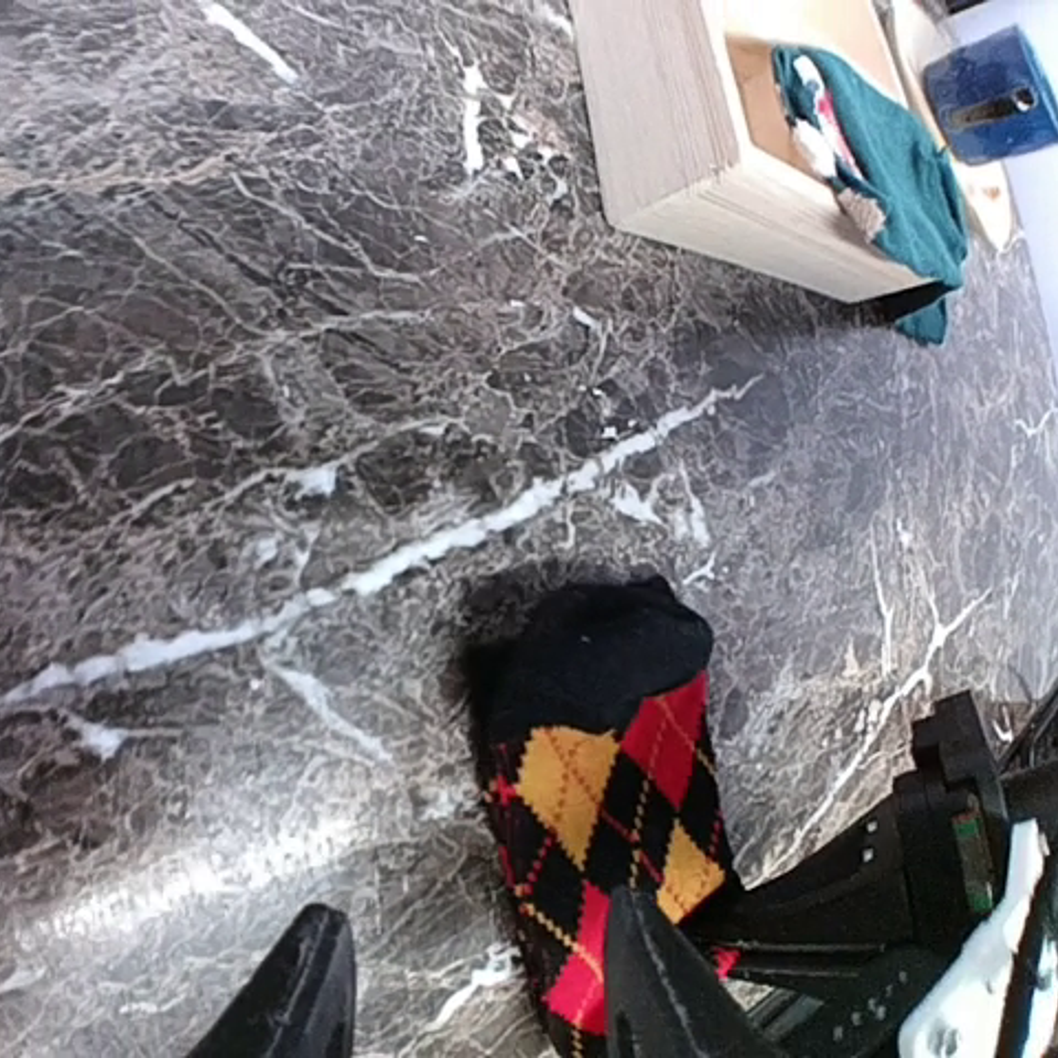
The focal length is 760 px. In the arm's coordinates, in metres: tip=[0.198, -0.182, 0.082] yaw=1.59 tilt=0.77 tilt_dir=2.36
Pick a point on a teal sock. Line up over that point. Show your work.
Teal sock: at (878, 155)
Going straight down, the gripper lands at: (276, 803)
Error right in the picture ≈ 0.175 m
Error up in the picture ≈ 0.188 m
Picture right, in the arm's axes = (cos(yaw), sin(yaw)) = (cos(1.59), sin(1.59)) = (-0.019, 1.000)
Picture up, in the arm's axes = (-sin(yaw), cos(yaw)) = (-1.000, -0.019)
Move = error right · picture right + error up · picture up = 0.175 · (-0.019, 1.000) + 0.188 · (-1.000, -0.019) = (-0.191, 0.171) m
New position = tip + move = (0.198, -0.182) + (-0.191, 0.171) = (0.007, -0.011) m
Distance to move = √((-0.191)² + 0.171²) = 0.256 m
Lined up before the move (within 0.02 m)? 0.256 ≥ 0.02, so no
